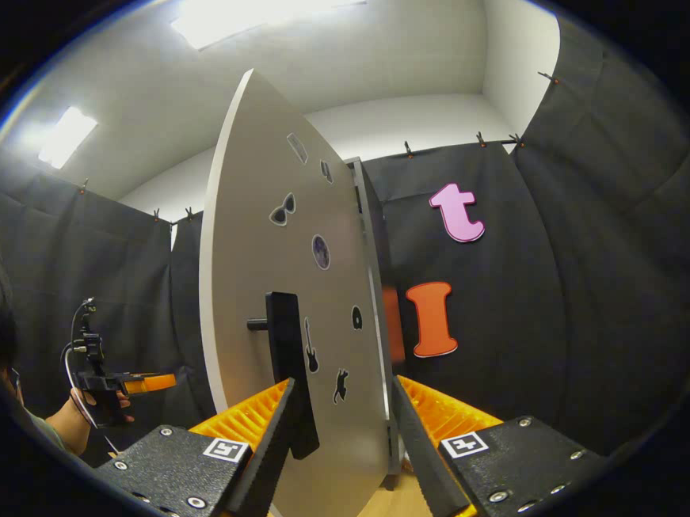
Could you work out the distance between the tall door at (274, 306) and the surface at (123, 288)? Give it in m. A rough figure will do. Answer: About 1.04 metres
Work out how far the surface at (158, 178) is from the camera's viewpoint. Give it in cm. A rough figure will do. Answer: About 205 centimetres
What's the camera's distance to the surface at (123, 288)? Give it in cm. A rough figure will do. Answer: About 74 centimetres
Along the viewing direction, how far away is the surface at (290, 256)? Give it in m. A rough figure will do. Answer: About 0.22 metres
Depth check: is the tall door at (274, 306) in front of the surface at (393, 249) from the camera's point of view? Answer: Yes
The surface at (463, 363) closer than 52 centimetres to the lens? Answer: No
